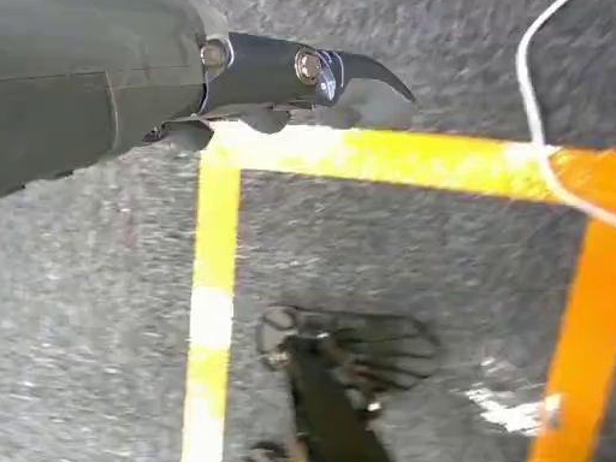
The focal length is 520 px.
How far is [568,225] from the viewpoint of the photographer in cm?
55.4

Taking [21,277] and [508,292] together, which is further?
[21,277]

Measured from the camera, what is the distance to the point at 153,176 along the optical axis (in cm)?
69.6

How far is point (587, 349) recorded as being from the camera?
0.561 meters

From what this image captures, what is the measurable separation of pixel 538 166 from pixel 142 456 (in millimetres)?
666

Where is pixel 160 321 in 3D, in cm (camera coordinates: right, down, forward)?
(-20.9, 12.9, 71.5)

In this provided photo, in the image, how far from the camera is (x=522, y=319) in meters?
0.576

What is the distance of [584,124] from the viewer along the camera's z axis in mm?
541

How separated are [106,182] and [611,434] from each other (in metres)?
0.695

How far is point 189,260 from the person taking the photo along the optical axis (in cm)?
69.3

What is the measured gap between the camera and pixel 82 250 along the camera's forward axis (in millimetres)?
741

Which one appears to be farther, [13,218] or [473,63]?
[13,218]

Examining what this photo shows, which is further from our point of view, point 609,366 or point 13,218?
point 13,218

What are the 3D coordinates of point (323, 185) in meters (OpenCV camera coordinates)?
(0.017, -0.054, 0.626)

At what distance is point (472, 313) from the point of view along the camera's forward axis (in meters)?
0.590

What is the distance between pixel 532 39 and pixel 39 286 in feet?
2.424

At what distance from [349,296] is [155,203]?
293 mm

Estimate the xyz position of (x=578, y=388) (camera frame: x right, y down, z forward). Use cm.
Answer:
(29.1, 17.0, 56.7)

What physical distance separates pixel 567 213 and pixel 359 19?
308 millimetres

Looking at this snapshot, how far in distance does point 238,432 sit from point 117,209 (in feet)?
1.165

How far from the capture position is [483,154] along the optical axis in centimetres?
57.1
